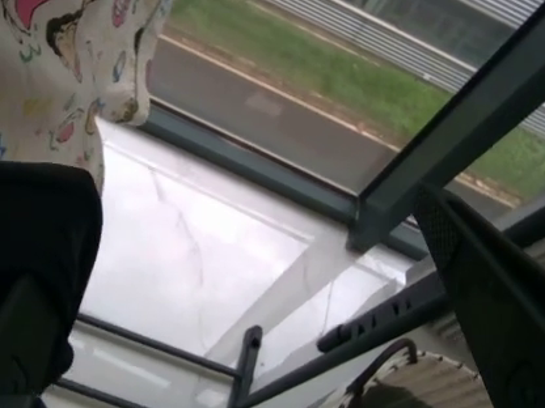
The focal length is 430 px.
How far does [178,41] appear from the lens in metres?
1.217

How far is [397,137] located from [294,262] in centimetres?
49.1

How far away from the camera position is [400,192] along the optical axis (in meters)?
1.254

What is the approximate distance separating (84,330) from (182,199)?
0.490 metres

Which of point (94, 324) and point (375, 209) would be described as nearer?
point (94, 324)

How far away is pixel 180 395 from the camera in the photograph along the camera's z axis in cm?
95.1

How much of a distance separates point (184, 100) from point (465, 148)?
83.5 cm

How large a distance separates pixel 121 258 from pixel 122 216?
5.24 inches

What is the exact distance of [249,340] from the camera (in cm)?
108.2

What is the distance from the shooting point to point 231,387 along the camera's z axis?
3.329ft

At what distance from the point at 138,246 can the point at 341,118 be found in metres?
0.718

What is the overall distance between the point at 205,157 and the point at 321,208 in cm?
43.2

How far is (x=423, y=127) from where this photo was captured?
126.5 centimetres

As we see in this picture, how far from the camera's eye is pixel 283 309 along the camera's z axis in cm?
121.2

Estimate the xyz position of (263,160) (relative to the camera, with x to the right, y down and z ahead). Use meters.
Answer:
(-0.032, -0.152, 1.466)

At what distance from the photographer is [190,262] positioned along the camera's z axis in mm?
1163

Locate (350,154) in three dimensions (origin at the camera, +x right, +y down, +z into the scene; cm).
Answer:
(24.9, -16.1, 141.9)

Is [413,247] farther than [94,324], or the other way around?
[413,247]

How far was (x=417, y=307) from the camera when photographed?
1.652 feet

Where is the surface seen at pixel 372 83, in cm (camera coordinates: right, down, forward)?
(27.6, -34.0, 122.3)
